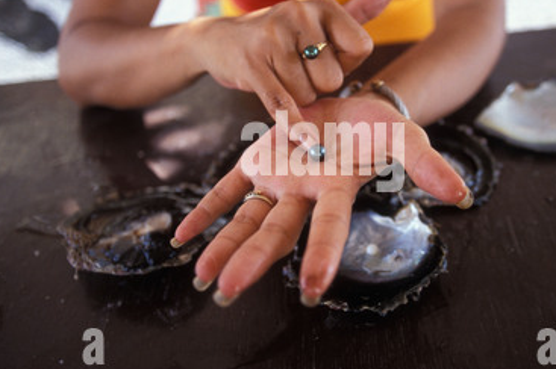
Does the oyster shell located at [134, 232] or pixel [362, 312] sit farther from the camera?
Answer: I'd go with the oyster shell located at [134, 232].
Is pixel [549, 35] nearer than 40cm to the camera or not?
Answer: No
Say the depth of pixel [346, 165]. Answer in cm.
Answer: Roughly 42.6cm from the viewpoint.
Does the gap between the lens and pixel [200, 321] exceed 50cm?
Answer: No
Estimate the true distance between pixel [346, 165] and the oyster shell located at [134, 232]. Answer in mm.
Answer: roughly 166mm
